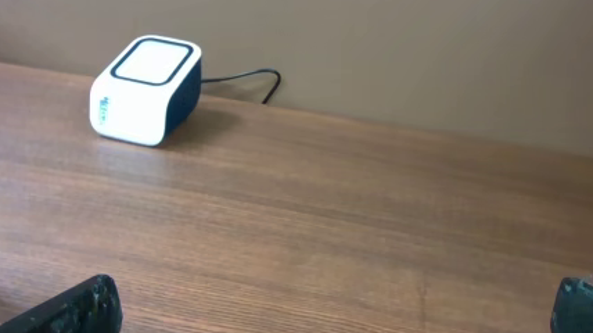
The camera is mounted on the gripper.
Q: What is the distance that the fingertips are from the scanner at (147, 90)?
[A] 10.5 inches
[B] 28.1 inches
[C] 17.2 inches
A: C
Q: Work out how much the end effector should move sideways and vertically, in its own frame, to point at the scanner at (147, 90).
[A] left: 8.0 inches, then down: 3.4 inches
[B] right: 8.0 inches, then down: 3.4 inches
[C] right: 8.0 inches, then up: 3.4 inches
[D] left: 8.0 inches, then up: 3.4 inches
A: A
